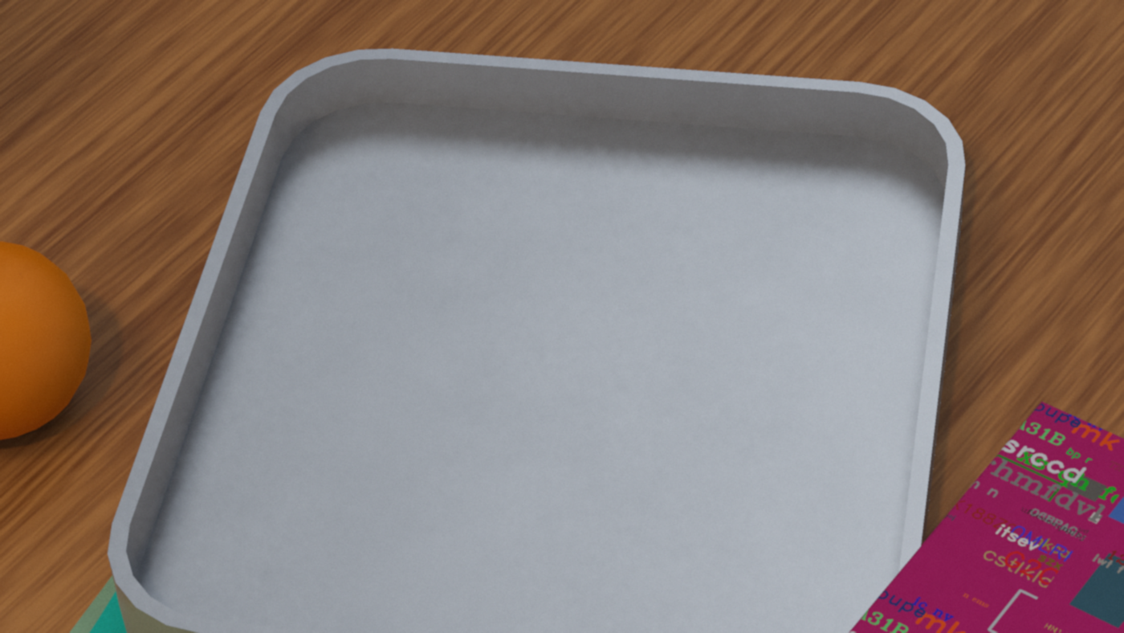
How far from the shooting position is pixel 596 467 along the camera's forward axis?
920mm

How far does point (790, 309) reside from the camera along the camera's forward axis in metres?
0.96

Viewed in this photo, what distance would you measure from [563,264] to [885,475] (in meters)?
0.13

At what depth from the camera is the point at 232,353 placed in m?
0.96

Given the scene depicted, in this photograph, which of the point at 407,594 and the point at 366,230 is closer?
the point at 407,594

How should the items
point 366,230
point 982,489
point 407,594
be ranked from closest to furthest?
point 982,489, point 407,594, point 366,230

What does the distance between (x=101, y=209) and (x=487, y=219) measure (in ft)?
0.42

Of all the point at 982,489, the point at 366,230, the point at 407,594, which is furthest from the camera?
the point at 366,230

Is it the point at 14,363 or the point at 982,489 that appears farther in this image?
the point at 14,363

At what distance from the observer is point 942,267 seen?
0.95 m

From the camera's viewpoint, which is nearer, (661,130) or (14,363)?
(14,363)

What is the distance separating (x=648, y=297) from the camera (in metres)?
0.97

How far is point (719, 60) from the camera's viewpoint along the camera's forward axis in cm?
105.6

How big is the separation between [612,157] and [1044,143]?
14.0 cm

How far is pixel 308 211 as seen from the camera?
1.01 m

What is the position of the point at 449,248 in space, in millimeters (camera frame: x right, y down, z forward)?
(-36, -21, 991)

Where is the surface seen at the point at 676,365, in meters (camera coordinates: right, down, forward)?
(0.035, 0.015, 0.949)

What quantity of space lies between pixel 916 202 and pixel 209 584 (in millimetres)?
261

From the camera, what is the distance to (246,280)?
0.98 m

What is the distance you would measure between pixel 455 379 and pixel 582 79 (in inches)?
5.00

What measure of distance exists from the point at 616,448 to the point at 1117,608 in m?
0.18

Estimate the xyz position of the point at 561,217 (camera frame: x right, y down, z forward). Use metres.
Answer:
(0.000, -0.032, 0.999)

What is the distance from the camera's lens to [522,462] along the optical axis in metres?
0.92
